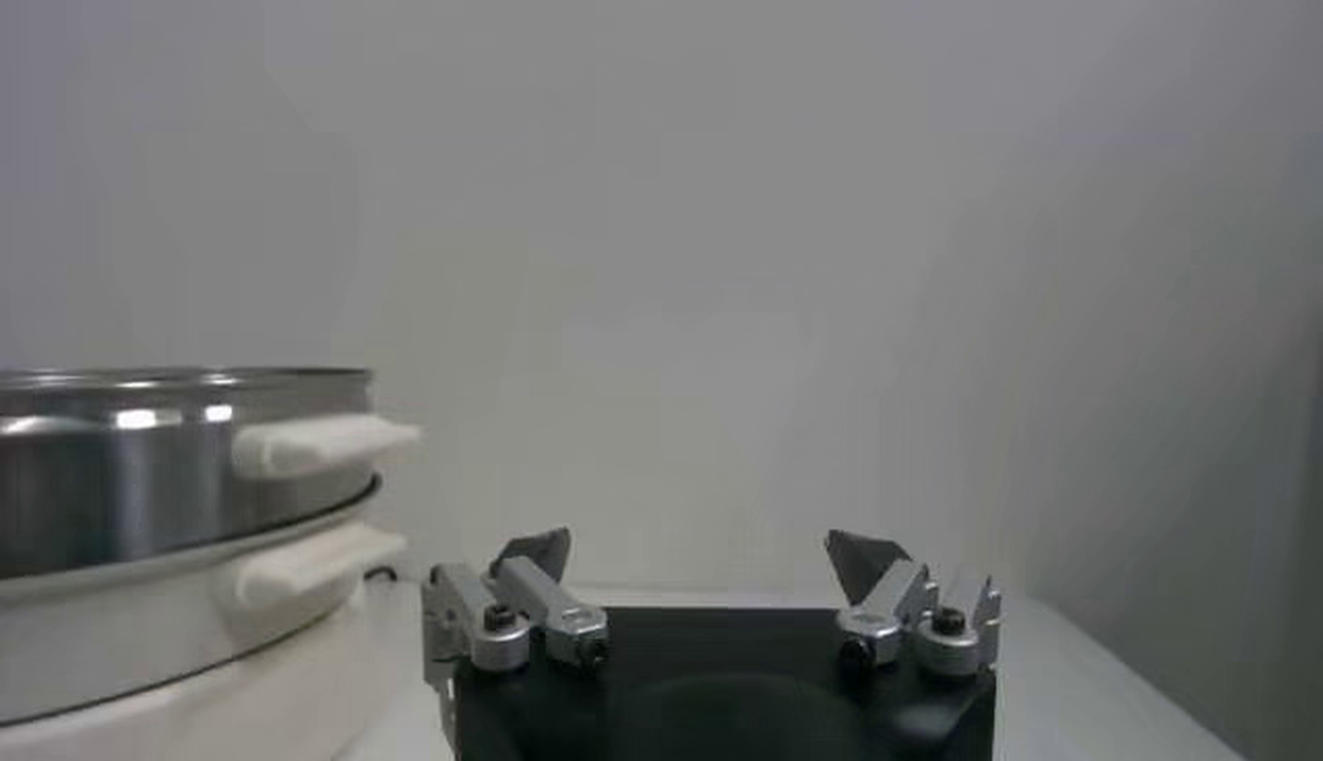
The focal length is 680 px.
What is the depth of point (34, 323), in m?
0.704
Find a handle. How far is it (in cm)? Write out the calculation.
Pixel: (292, 447)
Edge pixels: (231, 456), (418, 433)
Size in pixels = sqrt((418 - 231)^2 + (456 - 433)^2) = 188 px
Physical size ≈ 8.9 cm
Depth = focal length * physical size / size in pixels = 680 * 8.9 / 188 = 32.2 cm
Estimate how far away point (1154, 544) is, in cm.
61.0
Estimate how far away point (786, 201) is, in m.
0.606
